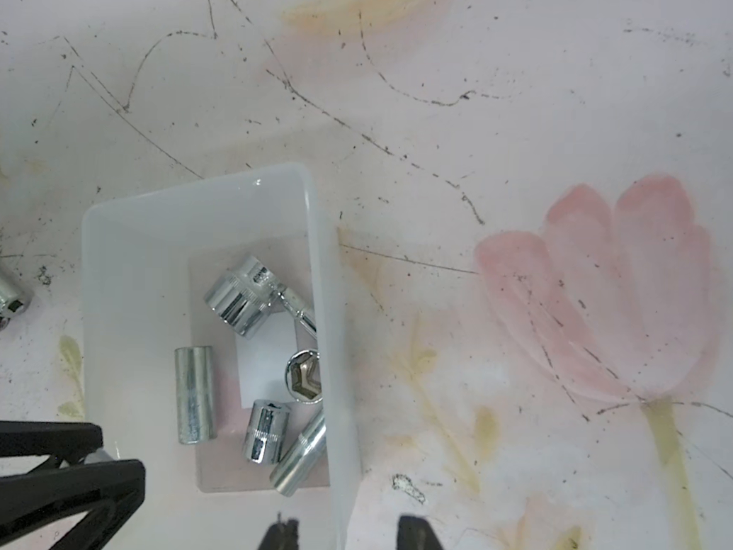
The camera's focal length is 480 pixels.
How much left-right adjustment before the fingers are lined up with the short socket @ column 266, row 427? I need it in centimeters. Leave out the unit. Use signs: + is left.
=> 3.9
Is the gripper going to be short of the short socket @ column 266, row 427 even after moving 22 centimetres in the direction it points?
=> no
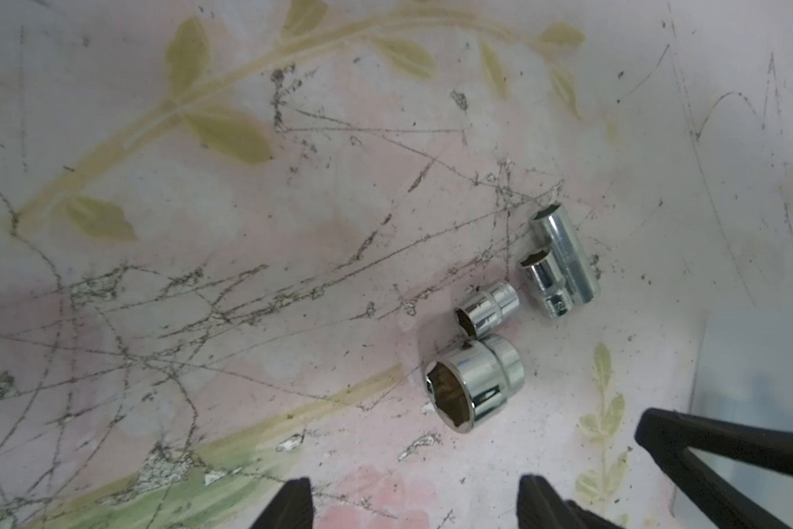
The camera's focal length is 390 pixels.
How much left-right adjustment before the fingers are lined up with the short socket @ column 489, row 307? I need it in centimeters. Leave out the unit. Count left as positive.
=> -3.3
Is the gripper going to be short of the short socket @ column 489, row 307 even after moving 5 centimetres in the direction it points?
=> yes
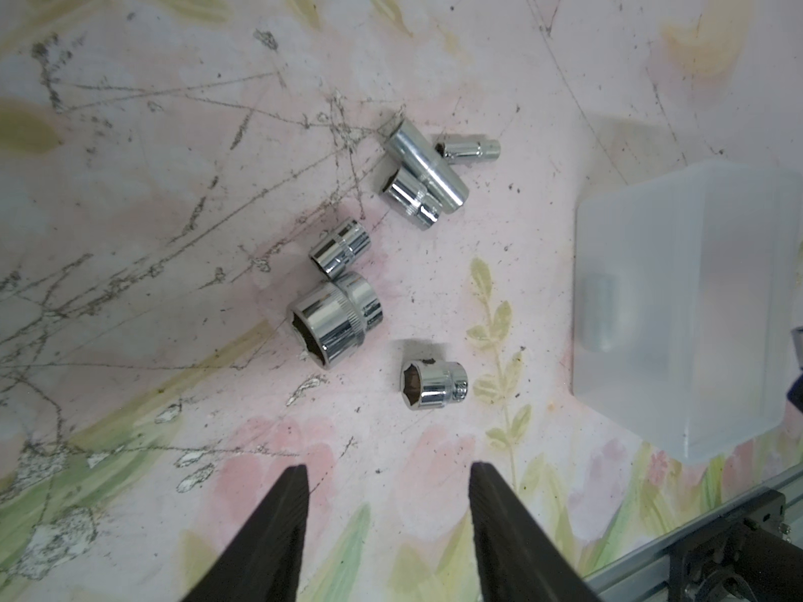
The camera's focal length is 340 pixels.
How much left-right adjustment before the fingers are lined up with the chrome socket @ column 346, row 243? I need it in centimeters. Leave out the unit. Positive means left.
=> 1.8
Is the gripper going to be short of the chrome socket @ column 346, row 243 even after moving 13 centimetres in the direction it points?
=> no
